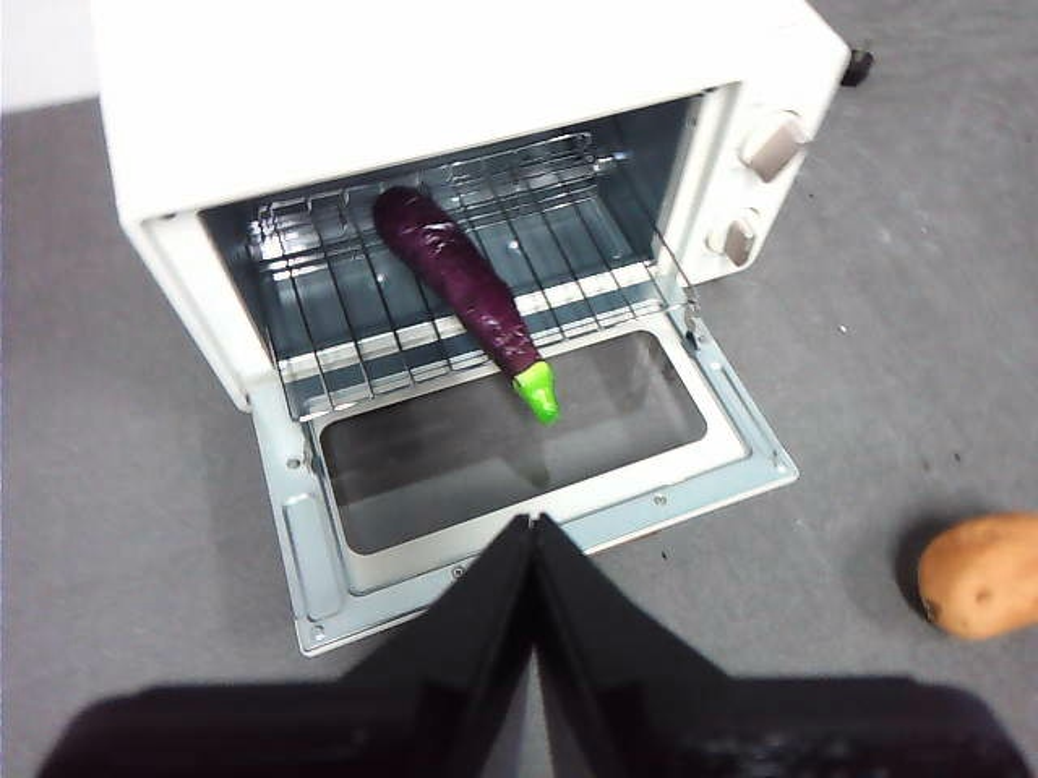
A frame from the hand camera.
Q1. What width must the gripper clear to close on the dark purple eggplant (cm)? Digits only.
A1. 3.3

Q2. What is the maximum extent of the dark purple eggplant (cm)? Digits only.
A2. 15.2

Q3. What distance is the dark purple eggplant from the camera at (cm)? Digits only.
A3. 40.3

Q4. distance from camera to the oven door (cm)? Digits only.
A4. 47.6

